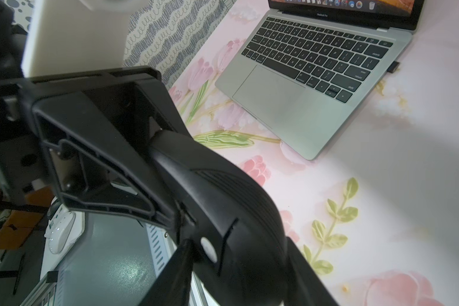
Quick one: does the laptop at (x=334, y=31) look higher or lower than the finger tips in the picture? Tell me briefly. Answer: In the picture, the laptop at (x=334, y=31) appears higher than the finger tips.
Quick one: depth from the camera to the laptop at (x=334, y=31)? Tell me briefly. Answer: Its depth is about 13.4 inches.
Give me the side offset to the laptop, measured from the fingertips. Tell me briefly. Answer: Roughly 6.6 inches to the right for the laptop.
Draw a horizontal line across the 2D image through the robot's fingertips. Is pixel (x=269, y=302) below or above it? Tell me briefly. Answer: In the 2D image, pixel (x=269, y=302) is below the robot's fingertips.
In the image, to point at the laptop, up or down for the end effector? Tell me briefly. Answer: Shift up, then it points at the laptop.
